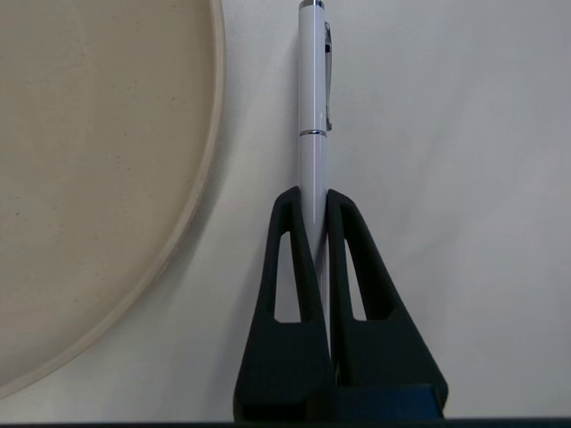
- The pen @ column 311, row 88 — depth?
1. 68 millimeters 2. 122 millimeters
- 2.
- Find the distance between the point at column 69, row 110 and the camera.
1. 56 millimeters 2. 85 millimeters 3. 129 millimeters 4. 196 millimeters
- 3.
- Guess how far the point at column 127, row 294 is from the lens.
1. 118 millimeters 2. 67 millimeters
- 1.
